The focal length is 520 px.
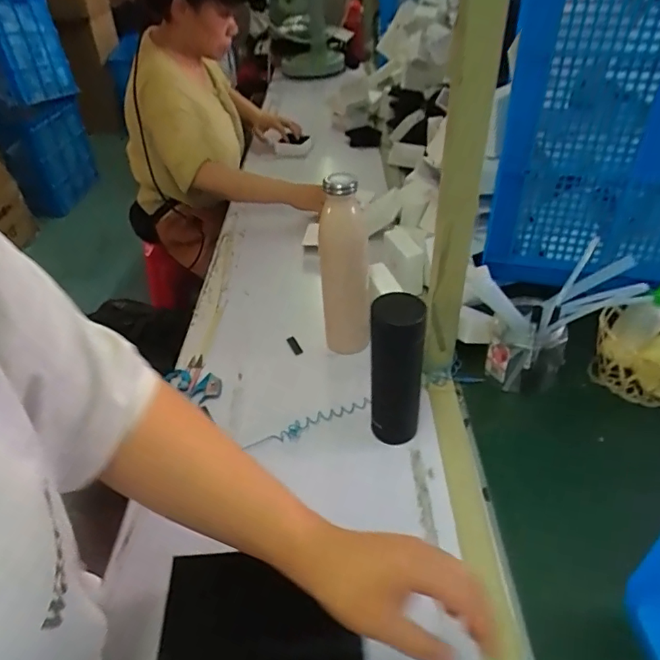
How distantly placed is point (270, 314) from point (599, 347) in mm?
541

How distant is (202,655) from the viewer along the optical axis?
0.41 metres

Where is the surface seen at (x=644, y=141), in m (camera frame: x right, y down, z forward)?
(0.485, -0.291, 0.795)

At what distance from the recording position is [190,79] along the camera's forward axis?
1.28m

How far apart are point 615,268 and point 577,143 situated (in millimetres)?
228

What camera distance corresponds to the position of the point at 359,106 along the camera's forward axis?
182.7 cm

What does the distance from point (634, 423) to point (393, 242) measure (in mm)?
489

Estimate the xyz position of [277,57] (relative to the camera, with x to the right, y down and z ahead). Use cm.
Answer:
(-21.5, -110.8, 209.2)

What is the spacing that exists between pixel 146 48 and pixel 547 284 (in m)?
1.08

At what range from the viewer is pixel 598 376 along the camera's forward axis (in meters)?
0.80

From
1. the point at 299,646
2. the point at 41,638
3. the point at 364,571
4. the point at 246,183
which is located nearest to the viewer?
the point at 41,638

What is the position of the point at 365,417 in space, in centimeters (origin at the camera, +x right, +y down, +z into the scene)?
(5.2, 12.7, 75.2)

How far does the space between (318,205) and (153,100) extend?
485 millimetres

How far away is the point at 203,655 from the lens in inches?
16.24

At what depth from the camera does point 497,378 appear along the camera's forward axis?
2.589 feet

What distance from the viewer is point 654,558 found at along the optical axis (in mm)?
470

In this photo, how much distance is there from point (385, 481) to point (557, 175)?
57.1 cm

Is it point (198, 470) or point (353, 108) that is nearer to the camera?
point (198, 470)

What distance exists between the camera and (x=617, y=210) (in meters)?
0.88

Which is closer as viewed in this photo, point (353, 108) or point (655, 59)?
point (655, 59)

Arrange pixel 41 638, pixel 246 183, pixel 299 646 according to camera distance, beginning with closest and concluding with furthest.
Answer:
pixel 41 638 < pixel 299 646 < pixel 246 183

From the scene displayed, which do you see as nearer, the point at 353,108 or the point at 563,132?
the point at 563,132

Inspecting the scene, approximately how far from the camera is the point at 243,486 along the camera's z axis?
375 millimetres
